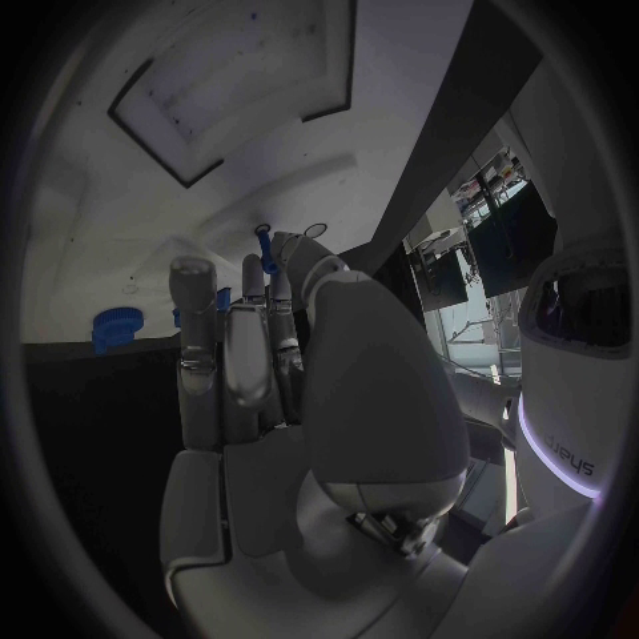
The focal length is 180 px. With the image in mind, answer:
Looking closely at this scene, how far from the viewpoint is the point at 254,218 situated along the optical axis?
110mm

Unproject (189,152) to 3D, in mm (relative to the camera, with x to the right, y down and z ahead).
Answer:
(-42, -44, 41)

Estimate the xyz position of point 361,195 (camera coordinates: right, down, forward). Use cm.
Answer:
(3.9, -8.5, 13.6)

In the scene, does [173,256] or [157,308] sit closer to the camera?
[173,256]

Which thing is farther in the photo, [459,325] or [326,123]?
[459,325]

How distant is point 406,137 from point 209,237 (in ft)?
0.477

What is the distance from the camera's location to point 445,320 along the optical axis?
3.339 meters

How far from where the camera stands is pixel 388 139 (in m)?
0.085

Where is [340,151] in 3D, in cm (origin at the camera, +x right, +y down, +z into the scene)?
(1.4, -7.8, 8.6)

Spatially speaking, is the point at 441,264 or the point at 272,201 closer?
the point at 272,201

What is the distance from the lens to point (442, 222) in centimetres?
117.4

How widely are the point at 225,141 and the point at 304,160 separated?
52 millimetres

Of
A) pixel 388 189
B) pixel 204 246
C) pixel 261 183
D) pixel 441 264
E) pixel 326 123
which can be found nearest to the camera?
pixel 326 123

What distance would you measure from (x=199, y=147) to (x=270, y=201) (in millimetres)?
61

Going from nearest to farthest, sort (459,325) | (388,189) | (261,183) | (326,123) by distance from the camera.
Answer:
1. (326,123)
2. (261,183)
3. (388,189)
4. (459,325)

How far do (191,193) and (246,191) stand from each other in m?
0.032

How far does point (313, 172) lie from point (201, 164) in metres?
0.067

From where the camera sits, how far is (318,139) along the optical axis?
75 millimetres

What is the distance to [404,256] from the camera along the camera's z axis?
1469 mm

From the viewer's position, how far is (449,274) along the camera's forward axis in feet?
4.203

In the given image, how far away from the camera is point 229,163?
68 millimetres

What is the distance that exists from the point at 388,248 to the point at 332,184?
273 mm

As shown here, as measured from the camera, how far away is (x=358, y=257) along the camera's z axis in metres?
0.328
